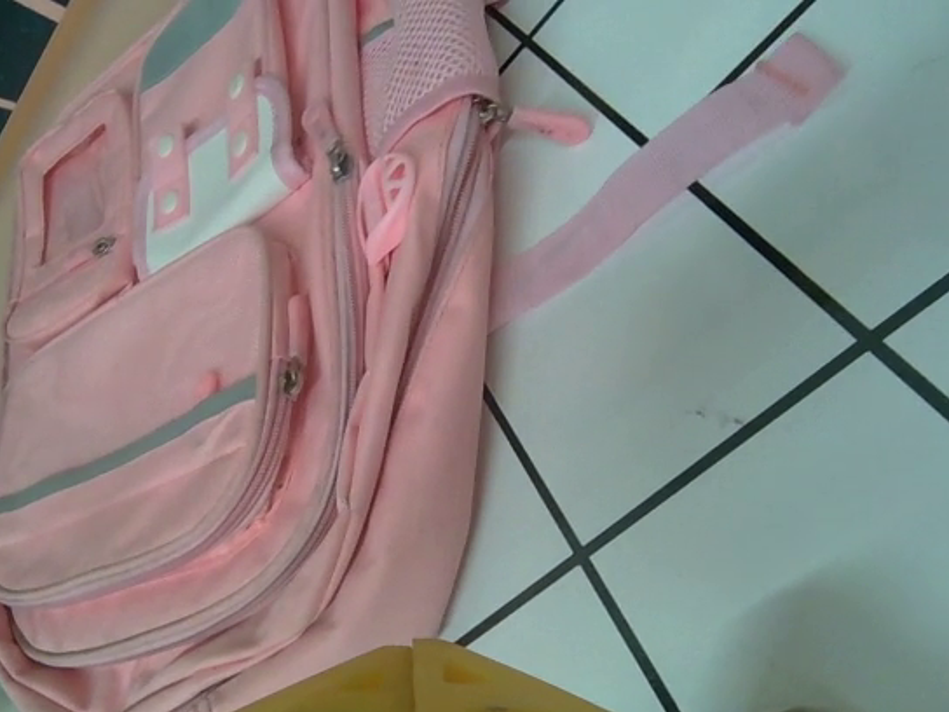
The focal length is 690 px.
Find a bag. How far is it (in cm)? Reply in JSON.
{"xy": [232, 444], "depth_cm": 26.2}
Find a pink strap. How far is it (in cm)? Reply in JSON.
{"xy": [791, 82], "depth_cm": 21.1}
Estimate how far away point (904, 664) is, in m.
0.157
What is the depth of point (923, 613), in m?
0.157
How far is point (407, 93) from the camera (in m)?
0.262
